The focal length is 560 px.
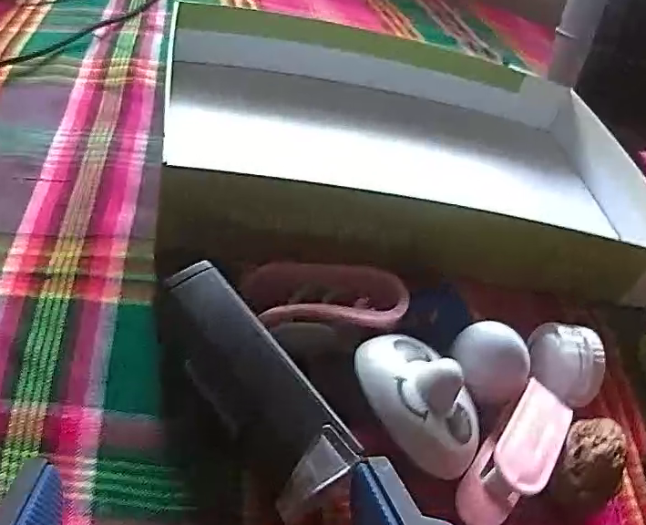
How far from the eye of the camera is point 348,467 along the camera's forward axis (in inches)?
4.69

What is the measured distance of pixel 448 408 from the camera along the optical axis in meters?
0.142

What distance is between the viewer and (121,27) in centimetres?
29.6

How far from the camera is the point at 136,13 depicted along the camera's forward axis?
314 millimetres

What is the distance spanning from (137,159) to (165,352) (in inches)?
3.57

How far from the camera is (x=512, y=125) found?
0.326m

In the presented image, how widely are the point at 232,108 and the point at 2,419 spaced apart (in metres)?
0.174

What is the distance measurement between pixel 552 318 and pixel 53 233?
0.617 feet

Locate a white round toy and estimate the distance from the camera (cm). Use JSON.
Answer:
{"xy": [416, 402], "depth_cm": 13.8}

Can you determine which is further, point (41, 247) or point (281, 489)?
point (41, 247)

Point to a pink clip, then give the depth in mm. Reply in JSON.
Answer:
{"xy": [521, 447], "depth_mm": 134}

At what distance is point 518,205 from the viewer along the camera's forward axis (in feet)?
0.859

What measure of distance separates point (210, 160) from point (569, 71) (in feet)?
0.905

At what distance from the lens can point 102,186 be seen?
7.57 inches

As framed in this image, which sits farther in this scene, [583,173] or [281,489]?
[583,173]

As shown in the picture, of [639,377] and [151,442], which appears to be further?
[639,377]

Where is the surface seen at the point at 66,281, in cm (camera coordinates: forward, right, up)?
(15.9, -7.7, -0.5)

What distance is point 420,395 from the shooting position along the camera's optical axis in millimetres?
139

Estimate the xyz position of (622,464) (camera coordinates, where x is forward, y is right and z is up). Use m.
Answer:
(0.137, 0.088, -0.053)
